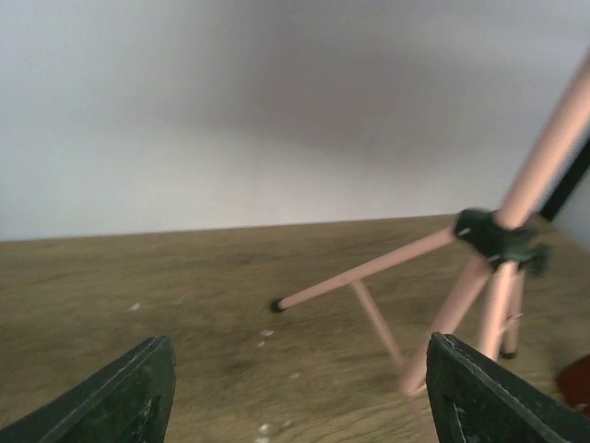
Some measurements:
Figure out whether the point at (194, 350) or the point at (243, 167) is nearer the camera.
the point at (194, 350)
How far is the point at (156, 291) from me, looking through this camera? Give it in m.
~0.523 meters
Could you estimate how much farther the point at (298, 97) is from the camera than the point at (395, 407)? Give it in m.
~0.124 meters
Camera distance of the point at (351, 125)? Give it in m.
~0.610 meters
